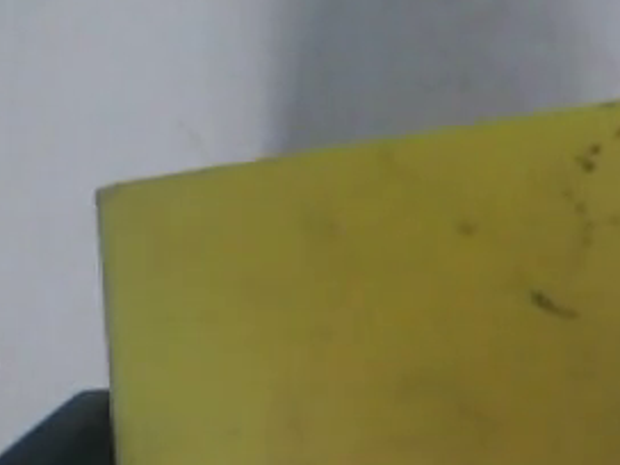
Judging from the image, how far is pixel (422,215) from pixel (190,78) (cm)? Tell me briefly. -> Roughly 16.3 cm in a straight line.
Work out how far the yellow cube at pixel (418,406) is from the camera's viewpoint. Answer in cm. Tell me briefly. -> 11.1 cm from the camera.
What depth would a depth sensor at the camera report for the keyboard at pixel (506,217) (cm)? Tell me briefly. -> This image doesn't seem to have a keyboard in it.
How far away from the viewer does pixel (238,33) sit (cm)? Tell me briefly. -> Roughly 27.1 cm.
